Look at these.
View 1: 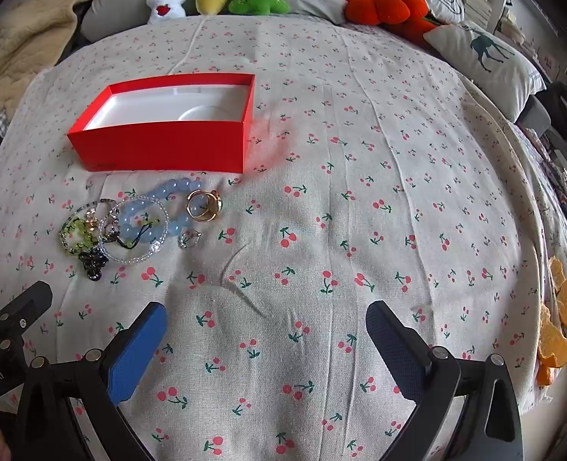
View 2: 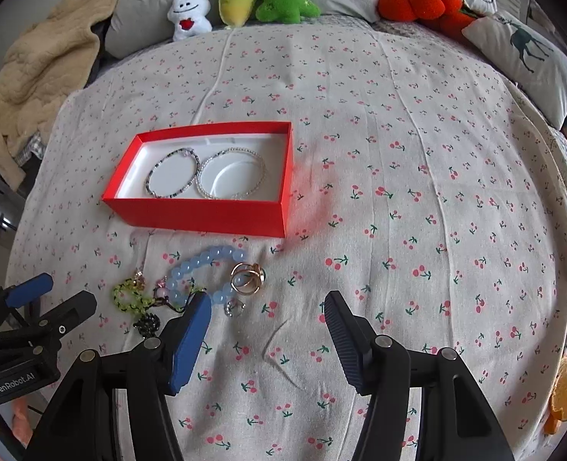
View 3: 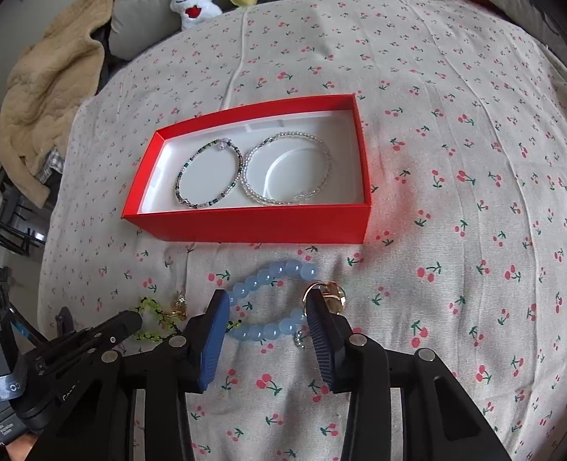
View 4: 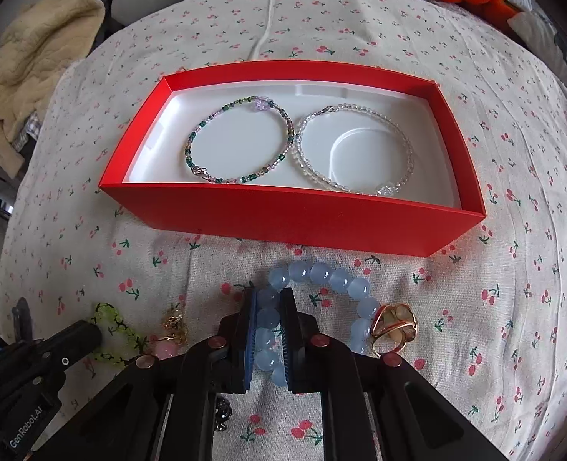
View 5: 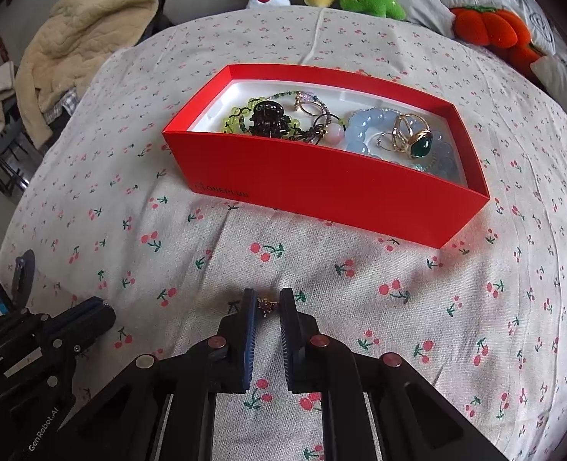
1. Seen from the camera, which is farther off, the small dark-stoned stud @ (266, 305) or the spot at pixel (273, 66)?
the spot at pixel (273, 66)
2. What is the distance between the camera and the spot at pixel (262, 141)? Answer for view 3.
17.5 cm
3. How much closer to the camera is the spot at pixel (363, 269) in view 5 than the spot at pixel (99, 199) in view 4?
2.6 cm
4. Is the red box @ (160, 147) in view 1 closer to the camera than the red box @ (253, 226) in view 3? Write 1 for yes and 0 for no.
0
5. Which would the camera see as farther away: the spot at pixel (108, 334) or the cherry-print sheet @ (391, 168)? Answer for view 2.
the cherry-print sheet @ (391, 168)
